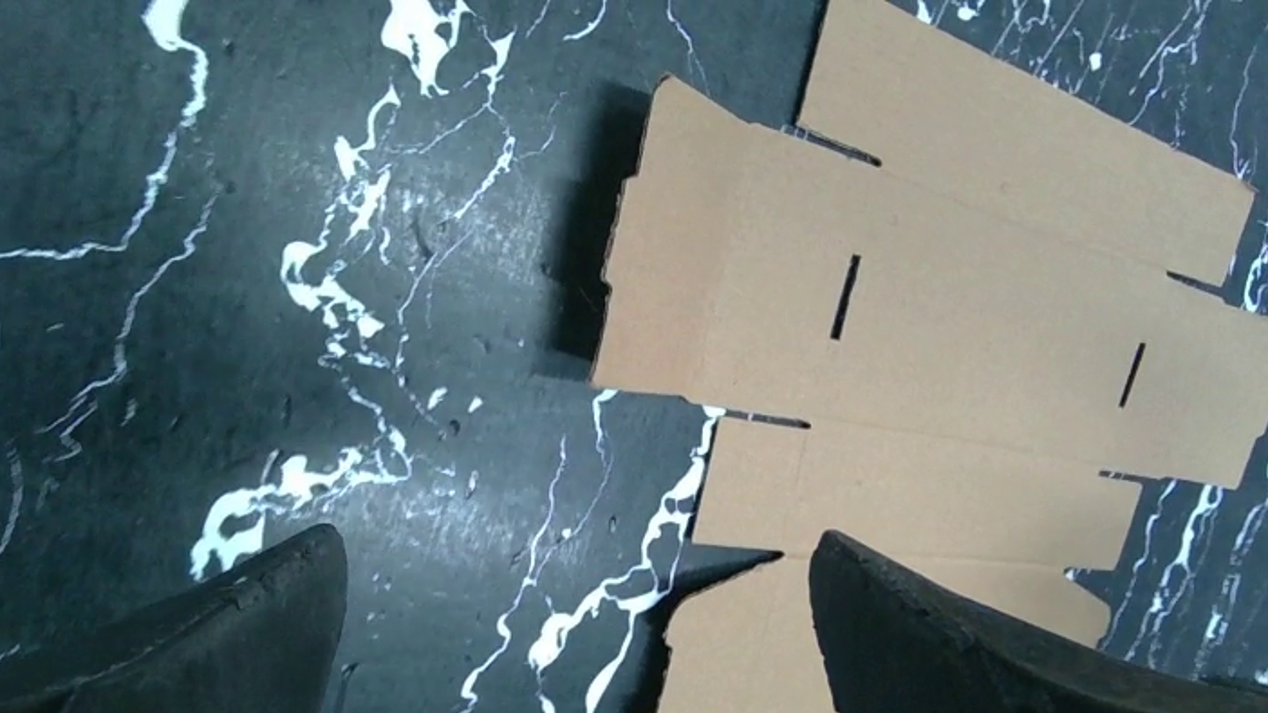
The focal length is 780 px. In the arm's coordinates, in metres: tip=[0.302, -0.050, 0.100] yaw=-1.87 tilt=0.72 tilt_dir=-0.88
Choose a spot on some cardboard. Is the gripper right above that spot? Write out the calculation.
Cardboard: pixel (929, 302)
Where the gripper would land: (444, 422)
Error right in the picture ≈ 0.185 m
Error up in the picture ≈ 0.026 m
Picture right, in the arm's axes = (cos(yaw), sin(yaw)) = (cos(-1.87), sin(-1.87)) = (-0.295, -0.956)
Picture up, in the arm's axes = (-sin(yaw), cos(yaw)) = (0.956, -0.295)
Move = error right · picture right + error up · picture up = 0.185 · (-0.295, -0.956) + 0.026 · (0.956, -0.295) = (-0.030, -0.185) m
Target = tip + move = (0.302, -0.050) + (-0.030, -0.185) = (0.272, -0.235) m
Length of the move = √((-0.030)² + (-0.185)²) = 0.187 m
Lined up (within 0.02 m)? 0.187 ≥ 0.02, so no
